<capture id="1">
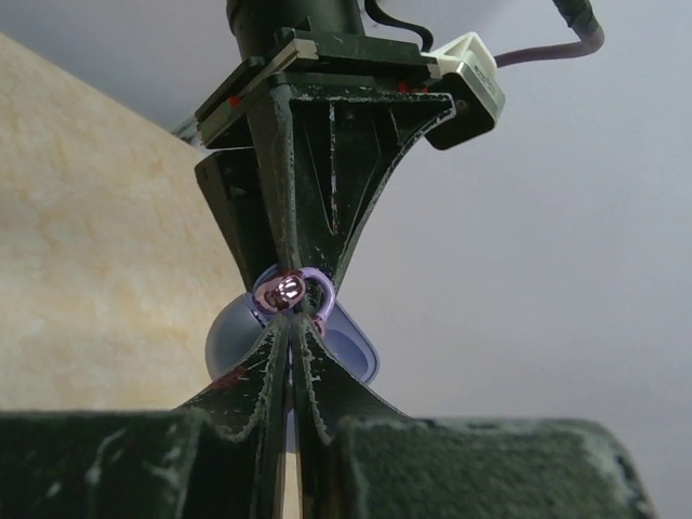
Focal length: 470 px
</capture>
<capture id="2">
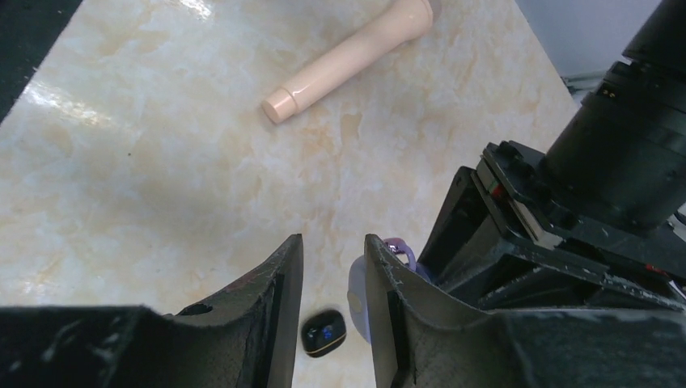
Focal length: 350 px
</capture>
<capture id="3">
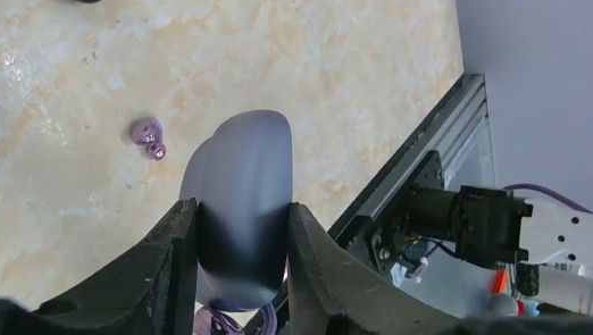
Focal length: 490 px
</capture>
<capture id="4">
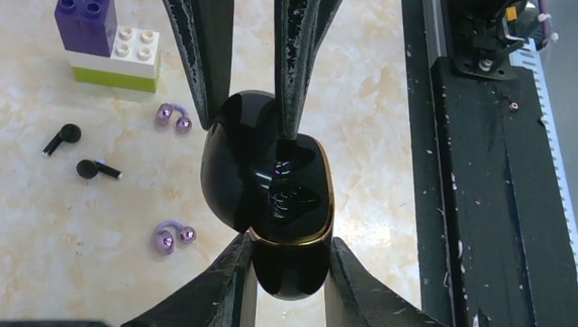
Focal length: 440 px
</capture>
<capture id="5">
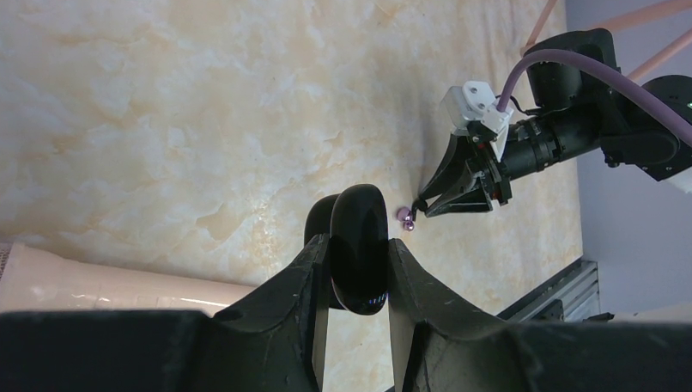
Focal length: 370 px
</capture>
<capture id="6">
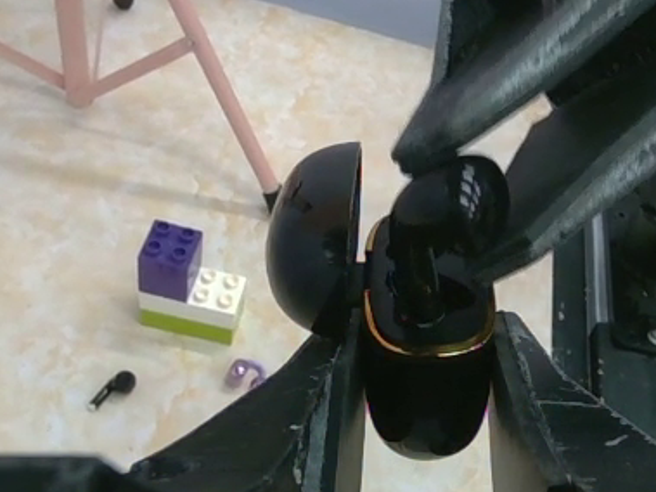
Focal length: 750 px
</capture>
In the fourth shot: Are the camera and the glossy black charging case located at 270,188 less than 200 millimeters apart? yes
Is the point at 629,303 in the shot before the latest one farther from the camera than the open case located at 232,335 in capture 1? yes
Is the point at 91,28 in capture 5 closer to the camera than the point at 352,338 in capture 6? no
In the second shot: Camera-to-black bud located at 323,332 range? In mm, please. 376 millimeters
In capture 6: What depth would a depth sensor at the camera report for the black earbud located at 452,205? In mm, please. 105 millimeters
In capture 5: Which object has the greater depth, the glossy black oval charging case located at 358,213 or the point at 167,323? the glossy black oval charging case located at 358,213
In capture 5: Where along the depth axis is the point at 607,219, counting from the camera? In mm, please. 814 millimeters
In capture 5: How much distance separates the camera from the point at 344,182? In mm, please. 410 millimeters
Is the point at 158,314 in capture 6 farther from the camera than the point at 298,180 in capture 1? yes
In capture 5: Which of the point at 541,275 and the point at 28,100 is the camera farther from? the point at 541,275
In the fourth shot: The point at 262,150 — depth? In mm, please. 118 millimeters
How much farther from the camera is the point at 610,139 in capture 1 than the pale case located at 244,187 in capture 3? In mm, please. 472 millimeters
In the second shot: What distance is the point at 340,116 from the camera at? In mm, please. 378 millimeters
